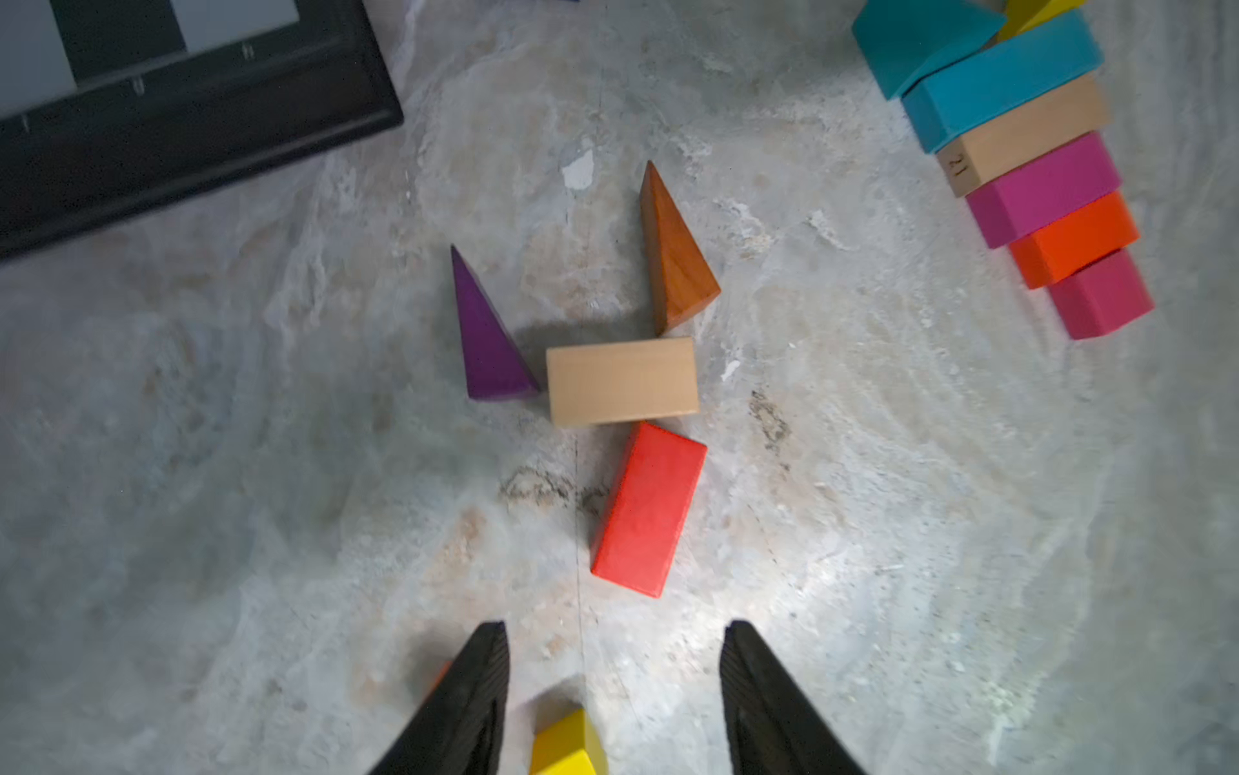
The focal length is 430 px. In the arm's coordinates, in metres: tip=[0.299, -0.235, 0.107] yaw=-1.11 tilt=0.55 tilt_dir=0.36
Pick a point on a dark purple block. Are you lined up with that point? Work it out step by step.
Dark purple block: pixel (497, 372)
Spot straight below the gripper: (599, 546)
Error right in the picture ≈ -0.040 m
Error up in the picture ≈ 0.064 m
Picture right, in the arm's axes = (cos(yaw), sin(yaw)) = (cos(-1.11), sin(-1.11)) = (0.445, -0.896)
Picture up, in the arm's axes = (-sin(yaw), cos(yaw)) = (0.896, 0.445)
Move = error right * picture right + error up * picture up = -0.040 * (0.445, -0.896) + 0.064 * (0.896, 0.445) = (0.040, 0.064) m
Target = tip + move = (0.299, -0.235) + (0.040, 0.064) = (0.339, -0.171) m
Distance to move = sqrt(0.040^2 + 0.064^2) = 0.075 m
Lined up (within 0.02 m)? 0.075 >= 0.02, so no
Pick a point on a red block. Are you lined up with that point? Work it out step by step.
Red block: pixel (664, 461)
Spot straight below the gripper: (599, 546)
Error right in the picture ≈ 0.027 m
Error up in the picture ≈ 0.031 m
Picture right, in the arm's axes = (cos(yaw), sin(yaw)) = (cos(-1.11), sin(-1.11)) = (0.445, -0.896)
Picture up, in the arm's axes = (-sin(yaw), cos(yaw)) = (0.896, 0.445)
Move = error right * picture right + error up * picture up = 0.027 * (0.445, -0.896) + 0.031 * (0.896, 0.445) = (0.040, -0.010) m
Target = tip + move = (0.299, -0.235) + (0.040, -0.010) = (0.339, -0.245) m
Distance to move = sqrt(0.040^2 + (-0.010)^2) = 0.041 m
Lined up (within 0.02 m)? 0.041 >= 0.02, so no
